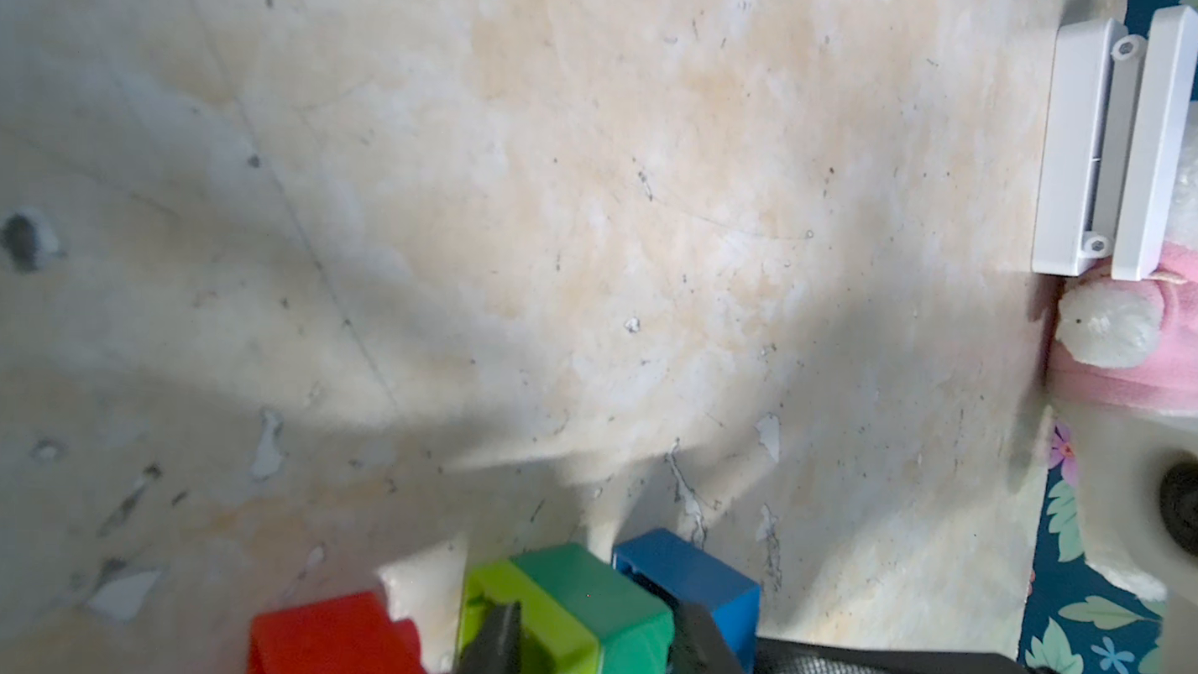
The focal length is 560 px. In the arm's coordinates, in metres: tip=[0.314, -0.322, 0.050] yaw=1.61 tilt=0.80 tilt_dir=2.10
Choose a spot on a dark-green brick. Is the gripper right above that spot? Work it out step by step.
Dark-green brick: pixel (613, 592)
Going straight down, the gripper lands at: (574, 609)
Offset right in the image ~ 0.013 m
Offset up in the image ~ -0.004 m
Image right, in the arm's axes = (cos(yaw), sin(yaw)) = (cos(1.61), sin(1.61)) = (-0.039, 0.999)
Image up, in the arm's axes = (-sin(yaw), cos(yaw)) = (-0.999, -0.039)
Move = offset right * image right + offset up * image up = 0.013 * (-0.039, 0.999) + (-0.004) * (-0.999, -0.039) = (0.003, 0.013) m
New position = tip + move = (0.314, -0.322) + (0.003, 0.013) = (0.317, -0.309) m
Length of the move = sqrt(0.003**2 + 0.013**2) = 0.013 m
Lined up (within 0.02 m)? 0.013 < 0.02, so yes
